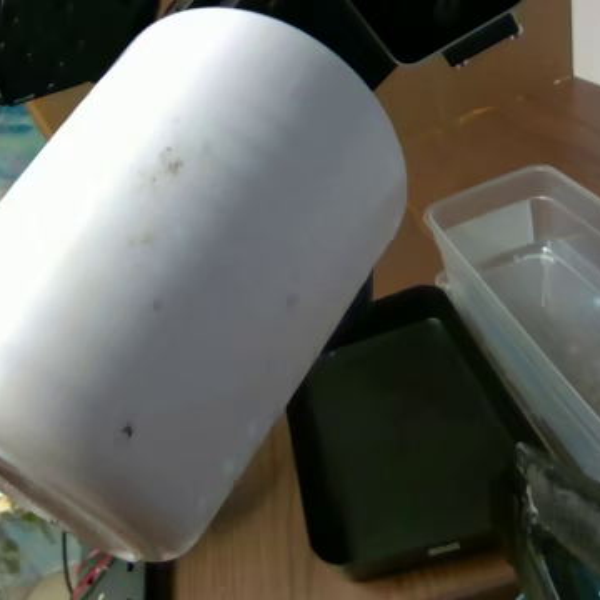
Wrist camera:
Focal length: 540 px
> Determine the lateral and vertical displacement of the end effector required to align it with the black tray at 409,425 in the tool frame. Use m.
Right by 0.162 metres and down by 0.238 metres
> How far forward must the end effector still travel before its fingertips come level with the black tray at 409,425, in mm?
About 327 millimetres
